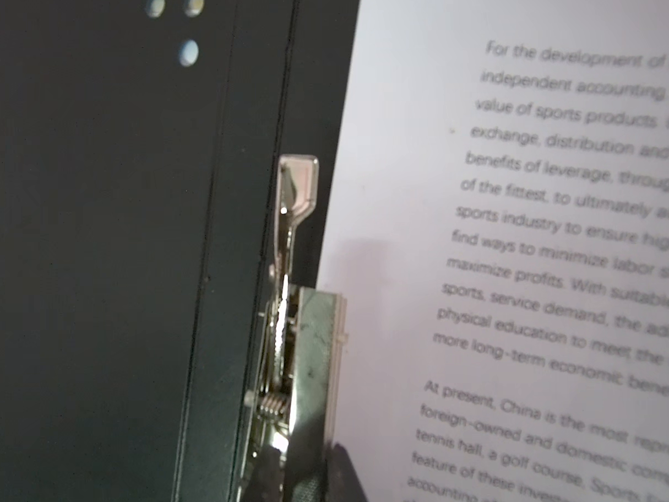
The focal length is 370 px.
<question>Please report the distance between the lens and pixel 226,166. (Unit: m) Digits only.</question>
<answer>0.116</answer>
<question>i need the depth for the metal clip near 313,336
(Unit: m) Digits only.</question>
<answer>0.088</answer>
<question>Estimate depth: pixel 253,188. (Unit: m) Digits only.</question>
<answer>0.114</answer>
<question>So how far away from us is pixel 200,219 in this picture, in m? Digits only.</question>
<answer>0.117</answer>
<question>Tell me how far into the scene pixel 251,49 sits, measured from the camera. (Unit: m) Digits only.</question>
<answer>0.115</answer>
